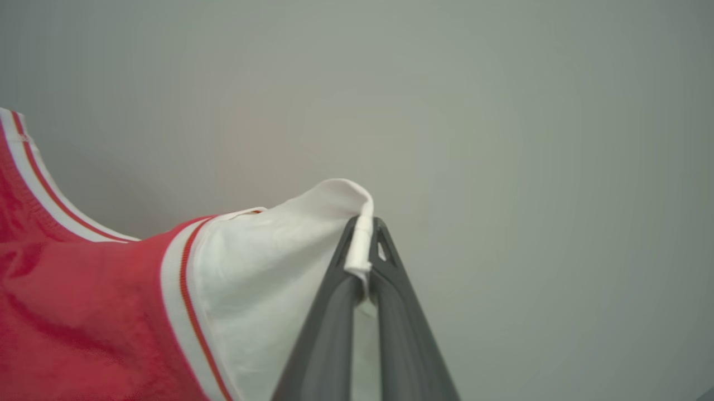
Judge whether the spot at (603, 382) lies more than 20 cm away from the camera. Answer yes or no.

yes

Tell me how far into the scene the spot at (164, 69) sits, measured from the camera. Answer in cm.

~25.2 cm

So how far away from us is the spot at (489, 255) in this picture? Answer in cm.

~27.1 cm

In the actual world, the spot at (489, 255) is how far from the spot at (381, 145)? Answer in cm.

~15.3 cm

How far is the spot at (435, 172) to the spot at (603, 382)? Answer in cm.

~33.1 cm

